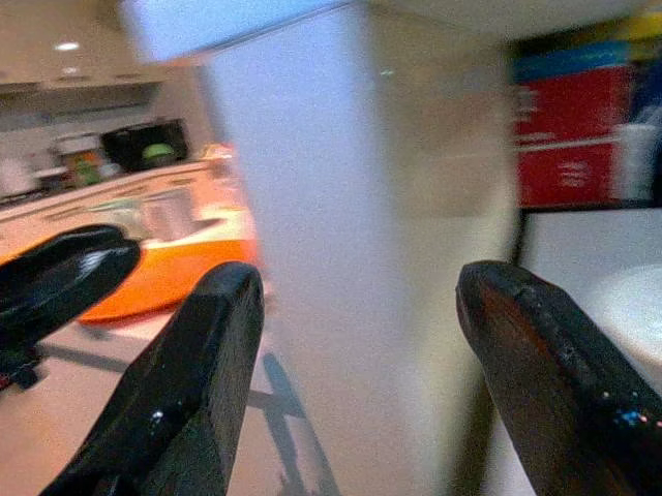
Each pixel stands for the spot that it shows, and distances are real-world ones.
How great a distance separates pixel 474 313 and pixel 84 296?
18.9 cm

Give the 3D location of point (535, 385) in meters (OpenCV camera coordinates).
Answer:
(0.034, 0.024, 0.069)

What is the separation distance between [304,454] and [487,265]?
0.27 metres

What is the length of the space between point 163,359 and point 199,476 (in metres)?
0.02

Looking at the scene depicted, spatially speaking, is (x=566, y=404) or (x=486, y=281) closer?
(x=566, y=404)

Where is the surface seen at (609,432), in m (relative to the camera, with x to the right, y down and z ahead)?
(0.037, 0.025, 0.056)

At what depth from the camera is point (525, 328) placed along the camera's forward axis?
0.07m

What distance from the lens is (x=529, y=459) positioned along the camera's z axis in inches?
2.95

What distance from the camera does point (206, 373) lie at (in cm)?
6.2

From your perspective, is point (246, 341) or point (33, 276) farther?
point (33, 276)

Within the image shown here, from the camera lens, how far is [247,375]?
0.09 meters

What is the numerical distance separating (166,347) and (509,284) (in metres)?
0.06

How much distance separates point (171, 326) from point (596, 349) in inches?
2.67

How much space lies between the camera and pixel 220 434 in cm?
6.8

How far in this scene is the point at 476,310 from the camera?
0.09m

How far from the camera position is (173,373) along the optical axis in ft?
0.20

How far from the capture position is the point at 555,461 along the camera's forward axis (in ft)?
0.22

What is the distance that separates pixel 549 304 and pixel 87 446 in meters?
0.07

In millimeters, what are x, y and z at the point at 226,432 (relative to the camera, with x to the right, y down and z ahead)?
(-18, 32, 72)

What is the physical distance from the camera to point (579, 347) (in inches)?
2.48

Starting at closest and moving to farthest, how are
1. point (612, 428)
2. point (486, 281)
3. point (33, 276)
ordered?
point (612, 428) < point (486, 281) < point (33, 276)

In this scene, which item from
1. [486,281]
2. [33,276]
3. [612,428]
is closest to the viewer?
[612,428]

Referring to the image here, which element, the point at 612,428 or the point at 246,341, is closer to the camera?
the point at 612,428
